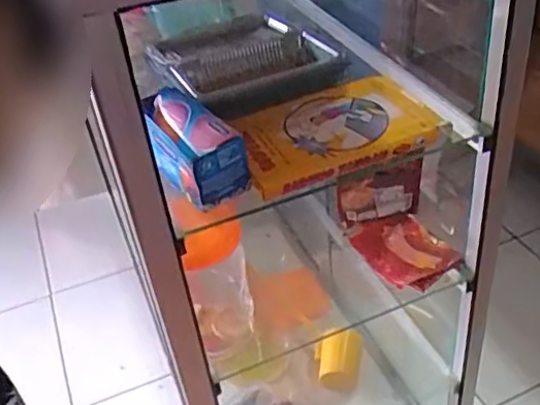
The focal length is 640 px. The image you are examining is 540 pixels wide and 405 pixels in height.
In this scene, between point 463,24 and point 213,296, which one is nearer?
point 213,296

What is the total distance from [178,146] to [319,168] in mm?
131

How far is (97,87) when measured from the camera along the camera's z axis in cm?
47.6

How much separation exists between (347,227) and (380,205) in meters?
0.06

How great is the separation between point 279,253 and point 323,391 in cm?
42.1

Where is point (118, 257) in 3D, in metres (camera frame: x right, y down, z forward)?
(-0.423, 0.154, 1.801)

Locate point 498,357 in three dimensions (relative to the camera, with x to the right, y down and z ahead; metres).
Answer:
(0.543, 0.370, 1.486)

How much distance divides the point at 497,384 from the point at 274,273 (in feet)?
1.90

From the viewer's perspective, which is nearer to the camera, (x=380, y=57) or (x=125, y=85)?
(x=125, y=85)

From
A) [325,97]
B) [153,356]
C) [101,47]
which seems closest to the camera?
[101,47]

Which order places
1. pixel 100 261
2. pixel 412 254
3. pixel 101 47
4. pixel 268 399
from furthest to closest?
pixel 100 261 > pixel 268 399 > pixel 412 254 > pixel 101 47

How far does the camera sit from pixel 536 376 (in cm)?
144.0

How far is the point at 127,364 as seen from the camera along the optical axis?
1.53m

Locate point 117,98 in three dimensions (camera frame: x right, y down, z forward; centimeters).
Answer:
(-11.4, -7.7, 48.1)

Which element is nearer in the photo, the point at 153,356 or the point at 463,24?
the point at 463,24

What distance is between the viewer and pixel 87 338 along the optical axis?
163.9cm

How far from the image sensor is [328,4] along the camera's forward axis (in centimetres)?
100.4

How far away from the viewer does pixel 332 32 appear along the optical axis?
0.93 m

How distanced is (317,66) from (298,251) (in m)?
0.88

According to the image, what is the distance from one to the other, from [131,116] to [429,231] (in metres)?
0.47

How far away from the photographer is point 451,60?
137.9 centimetres

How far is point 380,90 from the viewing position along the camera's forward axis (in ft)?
2.29

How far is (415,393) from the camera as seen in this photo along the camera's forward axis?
3.855 feet
